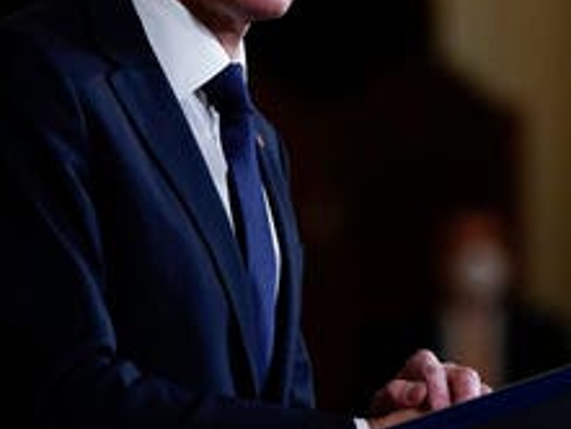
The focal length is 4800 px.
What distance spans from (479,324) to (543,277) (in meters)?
2.57

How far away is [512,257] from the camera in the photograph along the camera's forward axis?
1748cm

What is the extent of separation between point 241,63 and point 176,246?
455mm

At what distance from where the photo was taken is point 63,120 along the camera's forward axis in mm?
4042

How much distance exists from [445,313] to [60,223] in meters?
11.3

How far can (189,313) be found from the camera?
4050 millimetres

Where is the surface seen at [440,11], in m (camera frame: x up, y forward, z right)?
(0.77, 18.20, 0.59)

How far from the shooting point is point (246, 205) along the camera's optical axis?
4.33 meters

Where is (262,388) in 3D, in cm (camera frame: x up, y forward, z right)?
(-15, 426, -2)

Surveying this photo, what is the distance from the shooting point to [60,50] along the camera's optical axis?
415cm

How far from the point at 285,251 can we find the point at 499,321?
10.8m

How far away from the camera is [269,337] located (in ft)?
14.1

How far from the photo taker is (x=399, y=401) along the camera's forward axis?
396 centimetres

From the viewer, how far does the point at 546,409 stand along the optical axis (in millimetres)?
3509

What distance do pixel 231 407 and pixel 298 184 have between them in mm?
14239

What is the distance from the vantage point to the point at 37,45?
414 cm

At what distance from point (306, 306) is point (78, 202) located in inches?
553

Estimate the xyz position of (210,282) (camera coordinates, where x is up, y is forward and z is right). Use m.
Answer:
(-0.06, 4.09, -0.06)
